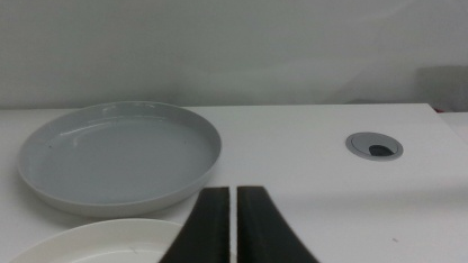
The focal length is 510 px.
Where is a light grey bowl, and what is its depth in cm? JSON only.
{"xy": [122, 156], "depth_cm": 49.4}
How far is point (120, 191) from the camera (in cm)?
43.9
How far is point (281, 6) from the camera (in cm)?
58.9
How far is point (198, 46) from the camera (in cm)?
59.5
